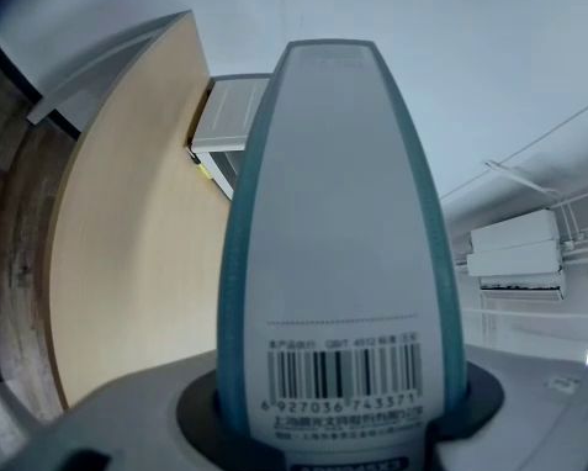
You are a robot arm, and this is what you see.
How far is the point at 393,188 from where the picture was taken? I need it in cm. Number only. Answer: 7.0
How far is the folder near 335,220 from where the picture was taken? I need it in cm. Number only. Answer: 7.0
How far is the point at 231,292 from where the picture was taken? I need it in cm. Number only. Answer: 6.8
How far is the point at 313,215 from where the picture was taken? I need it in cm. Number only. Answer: 7.2
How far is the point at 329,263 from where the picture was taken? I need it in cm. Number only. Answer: 6.4
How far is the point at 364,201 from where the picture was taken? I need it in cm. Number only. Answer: 7.0
